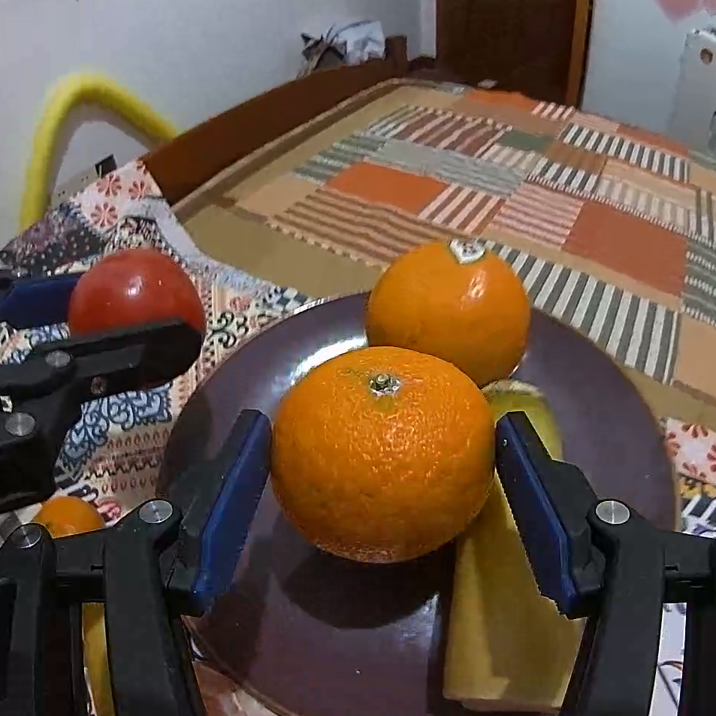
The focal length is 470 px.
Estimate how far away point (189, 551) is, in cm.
6.7
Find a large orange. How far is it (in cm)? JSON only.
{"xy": [382, 442], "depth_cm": 10.1}
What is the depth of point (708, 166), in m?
0.822
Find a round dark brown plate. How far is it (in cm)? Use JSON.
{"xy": [336, 642], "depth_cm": 12.1}
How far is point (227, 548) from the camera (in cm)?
7.8
